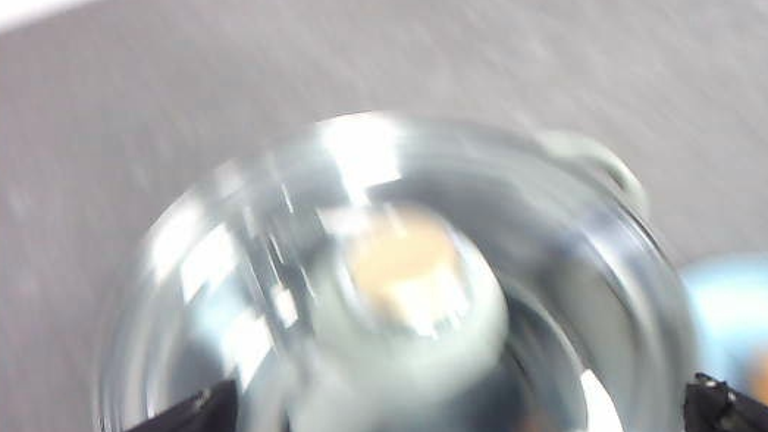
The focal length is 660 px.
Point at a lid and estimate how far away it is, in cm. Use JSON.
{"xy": [442, 318], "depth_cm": 23.3}
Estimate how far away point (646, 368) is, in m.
0.291
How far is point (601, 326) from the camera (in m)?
0.315
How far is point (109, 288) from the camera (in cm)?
44.0
